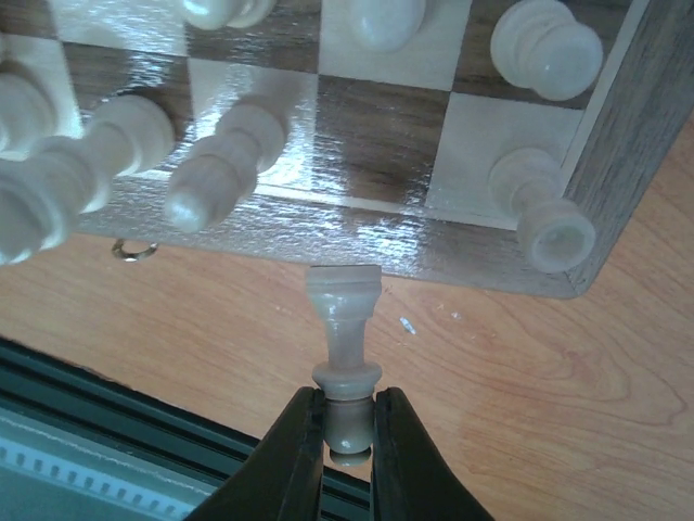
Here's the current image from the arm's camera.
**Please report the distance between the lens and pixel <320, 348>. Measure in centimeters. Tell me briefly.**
From the lens, pixel <320, 348> is about 18.4 centimeters away.

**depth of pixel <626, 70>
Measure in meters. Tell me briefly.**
The camera is separated from pixel <626, 70> by 0.090 meters.

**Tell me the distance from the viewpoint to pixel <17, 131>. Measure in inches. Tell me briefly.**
The distance between the lens and pixel <17, 131> is 3.9 inches.

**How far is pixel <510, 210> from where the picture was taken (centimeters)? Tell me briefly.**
The camera sees pixel <510, 210> at a depth of 9.8 centimeters.

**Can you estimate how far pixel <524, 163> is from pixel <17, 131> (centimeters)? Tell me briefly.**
A string stretched from pixel <17, 131> to pixel <524, 163> would measure 12.0 centimeters.

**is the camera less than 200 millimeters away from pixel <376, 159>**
yes

